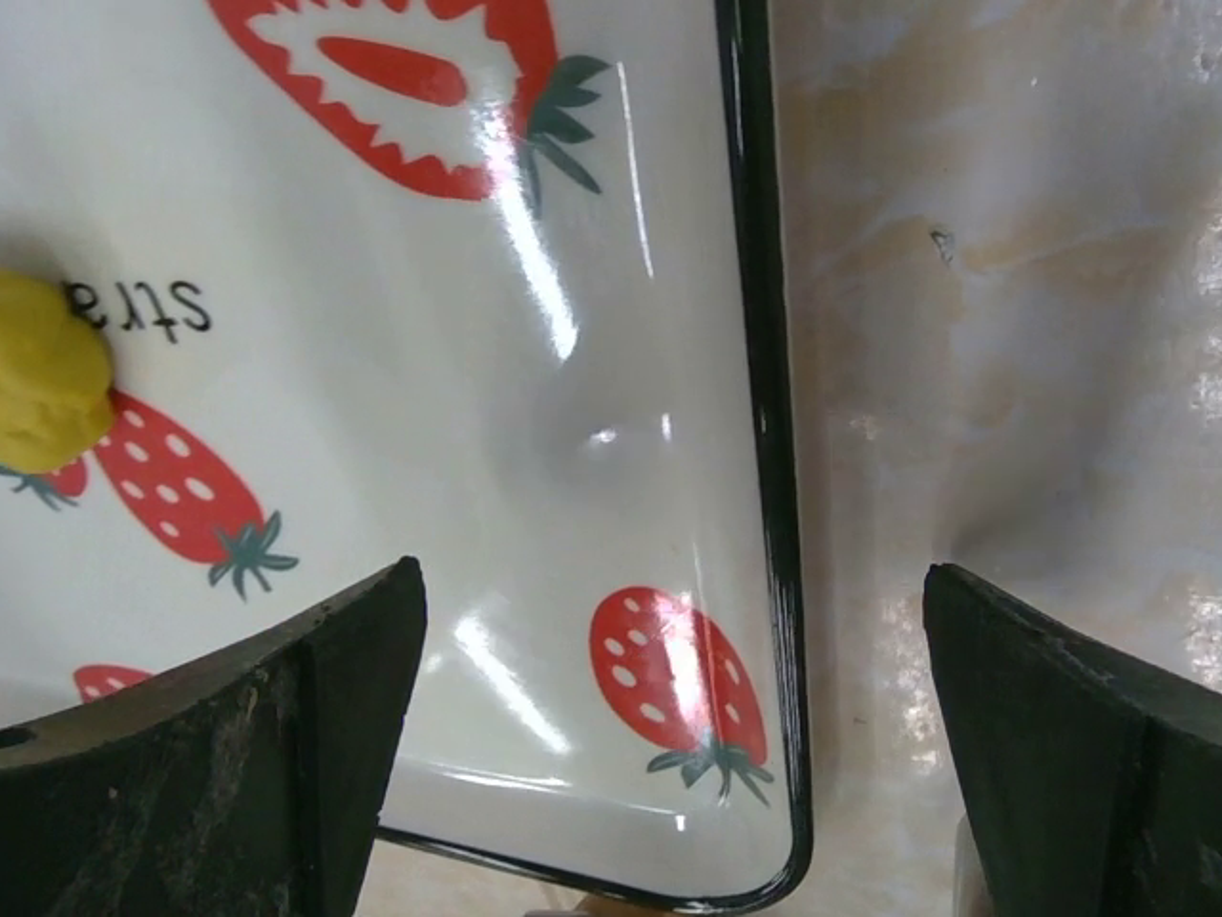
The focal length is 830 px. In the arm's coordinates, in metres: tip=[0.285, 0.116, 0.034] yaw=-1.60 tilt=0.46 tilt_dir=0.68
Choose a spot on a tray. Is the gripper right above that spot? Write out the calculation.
Tray: pixel (377, 209)
Where the gripper would land: (697, 534)
Offset right in the image ≈ -0.058 m
Offset up in the image ≈ 0.058 m
Image right, in the arm's axes = (cos(yaw), sin(yaw)) = (cos(-1.60), sin(-1.60)) = (-0.029, -1.000)
Image up, in the arm's axes = (-sin(yaw), cos(yaw)) = (1.000, -0.029)
Move = offset right * image right + offset up * image up = -0.058 * (-0.029, -1.000) + 0.058 * (1.000, -0.029) = (0.060, 0.056) m
Goal = tip + move = (0.285, 0.116) + (0.060, 0.056) = (0.345, 0.172) m
Distance to move = sqrt(0.060^2 + 0.056^2) = 0.082 m
Lined up (within 0.02 m)? 0.082 >= 0.02, so no
